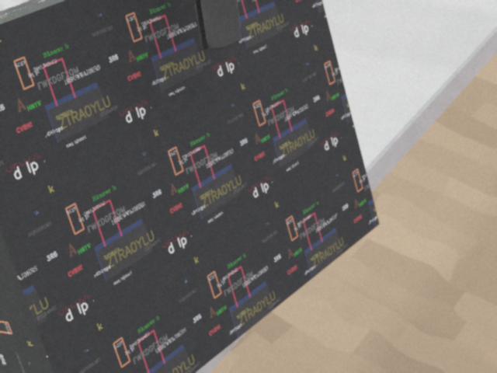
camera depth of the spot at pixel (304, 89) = 498 millimeters
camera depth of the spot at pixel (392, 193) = 1507 millimeters
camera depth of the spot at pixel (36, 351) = 386 millimeters
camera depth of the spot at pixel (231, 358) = 1299 millimeters
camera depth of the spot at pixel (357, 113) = 668 millimeters
